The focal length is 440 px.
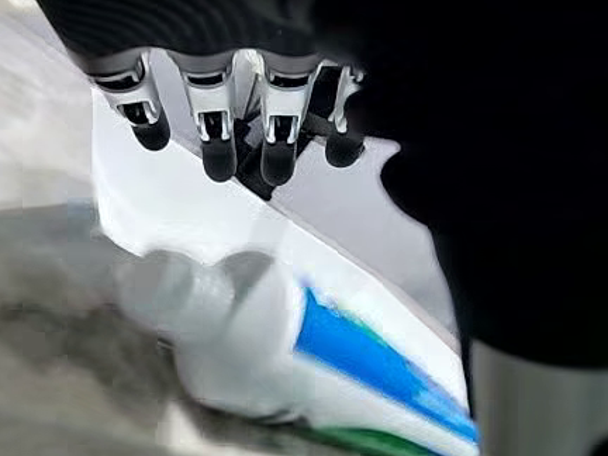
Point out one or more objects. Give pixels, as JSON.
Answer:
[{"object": "tube", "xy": [276, 359]}]

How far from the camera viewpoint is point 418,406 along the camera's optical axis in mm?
204

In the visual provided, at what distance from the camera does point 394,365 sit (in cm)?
19.7

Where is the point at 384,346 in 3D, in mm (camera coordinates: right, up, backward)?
(34, -52, -196)

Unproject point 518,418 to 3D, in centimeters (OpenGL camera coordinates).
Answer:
(3.4, -3.0, -7.4)

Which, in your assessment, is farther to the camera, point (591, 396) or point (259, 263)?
point (259, 263)

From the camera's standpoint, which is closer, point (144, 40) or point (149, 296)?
point (144, 40)

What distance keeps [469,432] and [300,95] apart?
0.179 metres

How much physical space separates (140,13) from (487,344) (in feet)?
0.270

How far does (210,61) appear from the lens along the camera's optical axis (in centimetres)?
11.9

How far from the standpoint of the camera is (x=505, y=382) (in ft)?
0.234

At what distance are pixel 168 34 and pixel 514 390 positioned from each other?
8.7 centimetres

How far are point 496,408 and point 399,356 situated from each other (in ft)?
0.422

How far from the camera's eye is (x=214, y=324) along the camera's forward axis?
13.9 cm

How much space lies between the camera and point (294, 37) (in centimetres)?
8.7

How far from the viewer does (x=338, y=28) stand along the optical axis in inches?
2.46

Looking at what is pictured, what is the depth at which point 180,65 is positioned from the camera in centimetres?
12.2

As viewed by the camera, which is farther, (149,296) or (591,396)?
(149,296)
